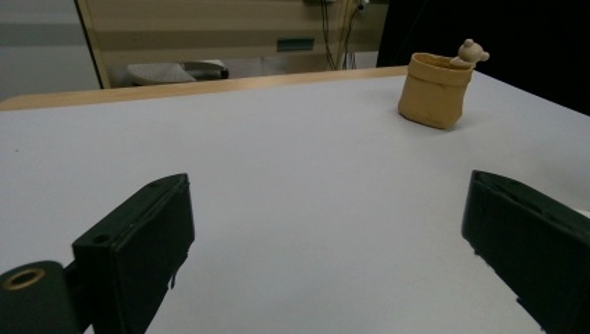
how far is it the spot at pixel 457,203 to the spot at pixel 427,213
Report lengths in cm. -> I'd say 3.7 centimetres.
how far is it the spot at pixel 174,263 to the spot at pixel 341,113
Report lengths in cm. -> I'd say 35.5 centimetres.
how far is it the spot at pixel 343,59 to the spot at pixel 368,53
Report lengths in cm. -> I'd say 18.9 centimetres.
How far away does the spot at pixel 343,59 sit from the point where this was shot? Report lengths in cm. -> Around 173.8 centimetres.
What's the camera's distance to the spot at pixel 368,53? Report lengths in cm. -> The depth is 181.3 centimetres.
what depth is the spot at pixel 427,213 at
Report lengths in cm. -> It's roughly 26.3 centimetres from the lens.
